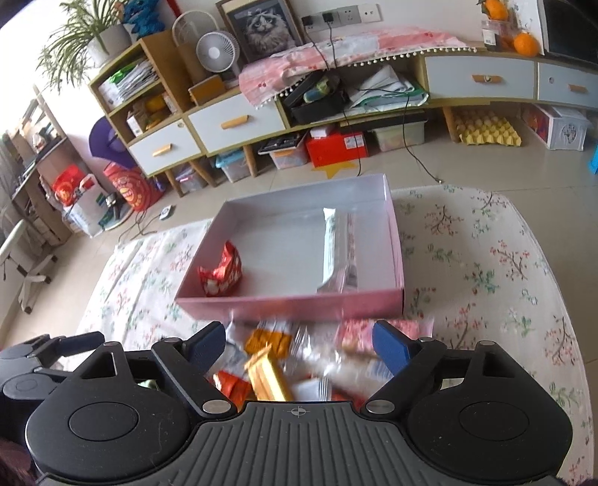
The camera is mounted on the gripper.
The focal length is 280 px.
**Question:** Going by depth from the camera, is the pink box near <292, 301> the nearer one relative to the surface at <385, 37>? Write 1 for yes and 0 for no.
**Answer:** 1

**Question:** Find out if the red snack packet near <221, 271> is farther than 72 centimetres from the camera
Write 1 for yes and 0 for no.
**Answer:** 0

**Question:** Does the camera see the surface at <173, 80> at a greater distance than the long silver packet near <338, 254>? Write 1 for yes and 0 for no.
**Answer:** 1

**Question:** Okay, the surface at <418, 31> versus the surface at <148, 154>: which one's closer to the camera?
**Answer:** the surface at <418, 31>

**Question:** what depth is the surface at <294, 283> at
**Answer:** 33.5 centimetres

